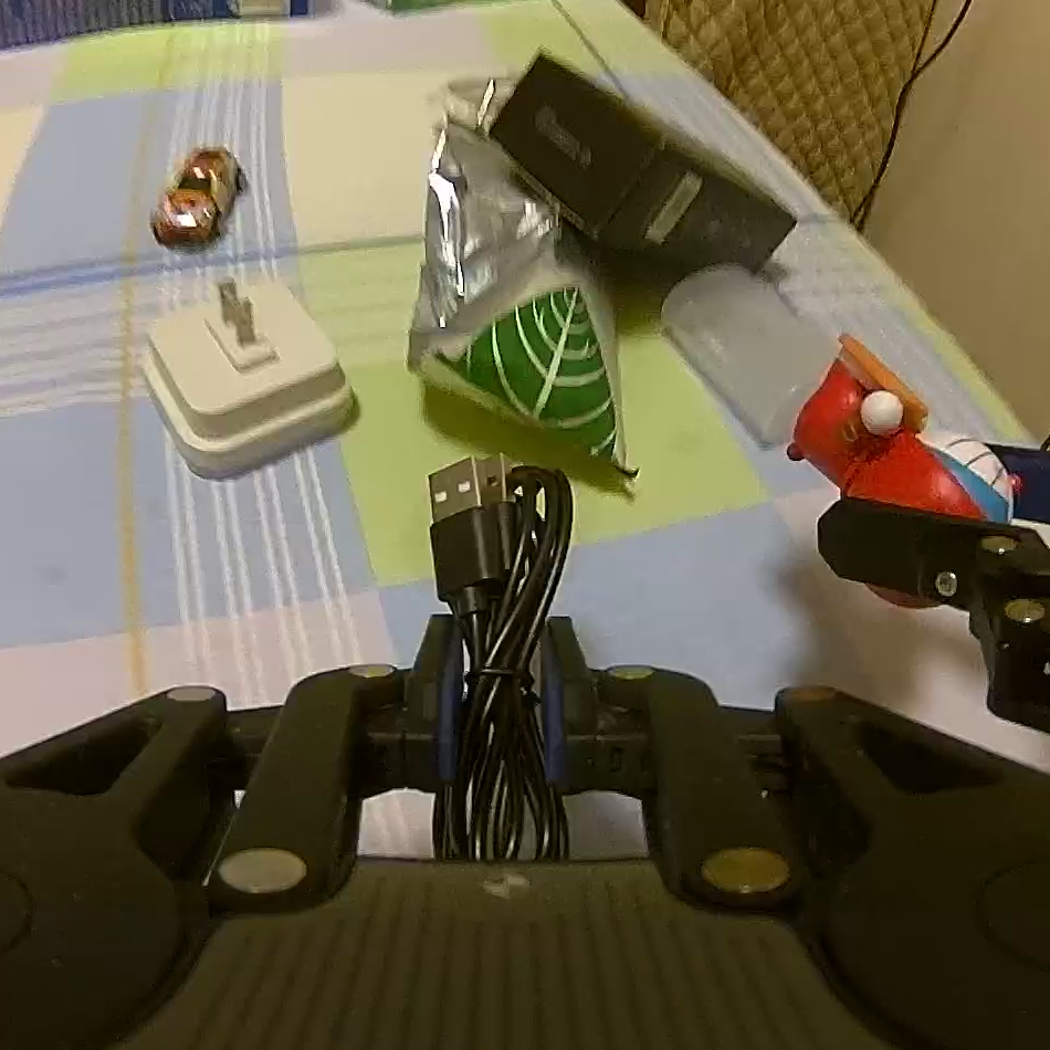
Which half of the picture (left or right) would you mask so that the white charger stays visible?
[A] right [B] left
[A]
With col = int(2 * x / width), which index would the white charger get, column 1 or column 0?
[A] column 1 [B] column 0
[B]
